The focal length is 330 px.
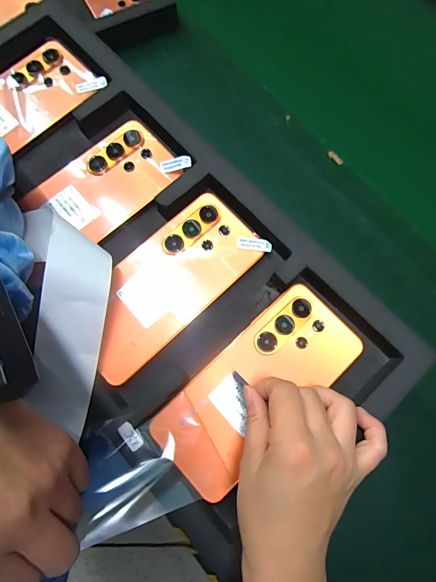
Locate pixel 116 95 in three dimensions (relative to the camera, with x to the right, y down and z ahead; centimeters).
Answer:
(-9.2, -17.8, 30.5)

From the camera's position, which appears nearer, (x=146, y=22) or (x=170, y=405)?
(x=170, y=405)

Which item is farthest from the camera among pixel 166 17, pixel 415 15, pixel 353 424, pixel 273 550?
pixel 415 15

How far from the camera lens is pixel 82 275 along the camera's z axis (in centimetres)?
24.0

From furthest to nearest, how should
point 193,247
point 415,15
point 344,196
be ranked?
point 415,15 → point 344,196 → point 193,247

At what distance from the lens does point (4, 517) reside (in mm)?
152

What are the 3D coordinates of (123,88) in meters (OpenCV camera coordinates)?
(-0.085, -0.183, 0.303)

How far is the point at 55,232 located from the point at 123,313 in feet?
0.258

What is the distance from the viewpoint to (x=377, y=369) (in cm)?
26.6

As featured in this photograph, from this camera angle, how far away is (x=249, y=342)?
264 millimetres

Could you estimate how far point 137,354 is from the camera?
263 mm

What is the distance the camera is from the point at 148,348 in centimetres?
26.5

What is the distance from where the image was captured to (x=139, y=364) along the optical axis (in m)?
0.261

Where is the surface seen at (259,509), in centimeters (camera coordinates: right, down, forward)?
(2.4, 12.4, 18.3)

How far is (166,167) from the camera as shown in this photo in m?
0.300

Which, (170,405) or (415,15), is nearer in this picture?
(170,405)

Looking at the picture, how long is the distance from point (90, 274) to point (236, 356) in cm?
12.8

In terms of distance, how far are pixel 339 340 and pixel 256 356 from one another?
2.70 inches

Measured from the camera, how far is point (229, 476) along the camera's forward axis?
0.239 m

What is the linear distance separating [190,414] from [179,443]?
2.3 centimetres

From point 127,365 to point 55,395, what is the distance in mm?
54

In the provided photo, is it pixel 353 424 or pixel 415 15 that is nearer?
pixel 353 424

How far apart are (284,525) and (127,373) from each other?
0.150 metres
